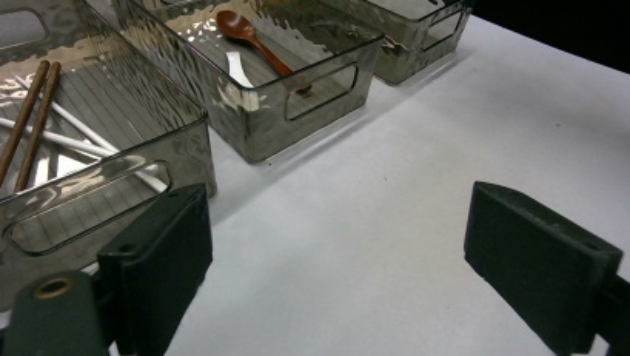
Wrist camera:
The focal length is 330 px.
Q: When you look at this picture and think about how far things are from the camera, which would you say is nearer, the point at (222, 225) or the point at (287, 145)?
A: The point at (222, 225).
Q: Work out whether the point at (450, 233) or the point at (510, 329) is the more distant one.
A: The point at (450, 233).
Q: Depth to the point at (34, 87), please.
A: 30.6 cm.
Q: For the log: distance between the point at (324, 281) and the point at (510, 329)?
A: 12.2 cm.
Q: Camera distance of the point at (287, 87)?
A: 24.5 cm.
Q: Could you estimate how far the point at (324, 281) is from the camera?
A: 22.2 cm.
